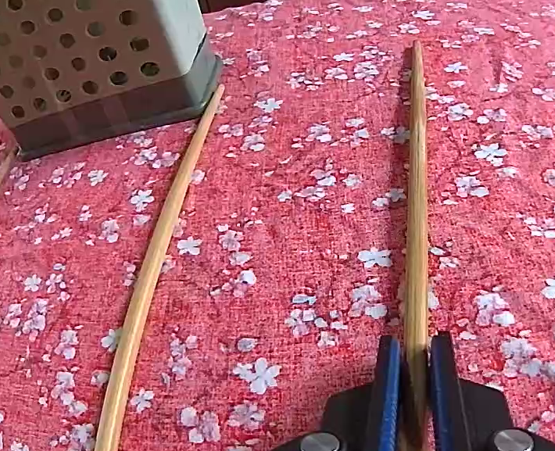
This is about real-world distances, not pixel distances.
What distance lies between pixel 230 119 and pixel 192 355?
12.2 cm

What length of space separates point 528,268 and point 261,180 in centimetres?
10.7

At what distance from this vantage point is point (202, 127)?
8.70 inches

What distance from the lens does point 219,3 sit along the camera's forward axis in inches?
51.87

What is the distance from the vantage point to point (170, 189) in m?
0.198

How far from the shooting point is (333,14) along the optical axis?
0.934 ft

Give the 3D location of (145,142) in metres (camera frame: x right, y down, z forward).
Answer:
(-0.069, -0.041, 0.239)

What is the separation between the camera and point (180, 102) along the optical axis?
0.778 feet

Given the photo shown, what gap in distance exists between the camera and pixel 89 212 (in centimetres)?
21.2

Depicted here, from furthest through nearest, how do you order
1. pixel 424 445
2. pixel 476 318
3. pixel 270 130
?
1. pixel 270 130
2. pixel 476 318
3. pixel 424 445

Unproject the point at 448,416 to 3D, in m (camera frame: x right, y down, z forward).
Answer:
(0.029, 0.035, 0.078)

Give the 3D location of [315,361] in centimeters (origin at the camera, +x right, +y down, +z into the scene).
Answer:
(1.0, 3.9, 13.6)

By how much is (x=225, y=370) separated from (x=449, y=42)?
201 millimetres

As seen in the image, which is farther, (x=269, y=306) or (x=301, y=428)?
(x=269, y=306)

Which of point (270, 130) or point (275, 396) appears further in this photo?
point (270, 130)

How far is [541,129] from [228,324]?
0.145 m

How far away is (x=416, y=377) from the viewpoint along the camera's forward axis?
0.117m

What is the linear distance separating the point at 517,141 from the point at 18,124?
0.264 meters

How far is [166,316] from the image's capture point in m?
0.162

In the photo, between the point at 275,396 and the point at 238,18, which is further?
the point at 238,18

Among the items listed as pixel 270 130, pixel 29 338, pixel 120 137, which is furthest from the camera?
pixel 120 137

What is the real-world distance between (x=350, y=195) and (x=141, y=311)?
86mm

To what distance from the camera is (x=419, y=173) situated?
16.9 cm
